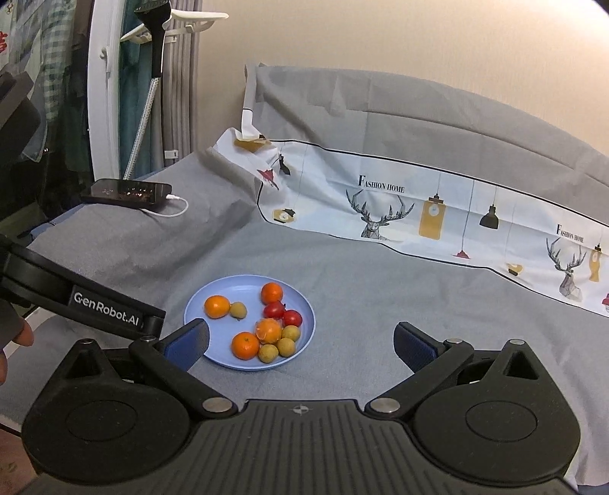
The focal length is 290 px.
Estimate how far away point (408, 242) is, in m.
0.667
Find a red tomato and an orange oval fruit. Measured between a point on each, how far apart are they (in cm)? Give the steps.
Red tomato: at (292, 316), depth ~ 41.7 cm
Orange oval fruit: at (216, 306), depth ~ 40.8 cm
Gap in the image plane ~ 11.5 cm
Depth gap = 41.7 - 40.8 = 0.9 cm
Total distance = sqrt(gap in the image plane**2 + depth gap**2) = sqrt(11.5**2 + 0.9**2) = 11.5 cm
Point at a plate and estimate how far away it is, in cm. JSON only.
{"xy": [238, 288], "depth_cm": 47.9}
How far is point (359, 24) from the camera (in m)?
0.670
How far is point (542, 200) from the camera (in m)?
0.565
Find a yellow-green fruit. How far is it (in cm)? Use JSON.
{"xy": [286, 346], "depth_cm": 37.0}
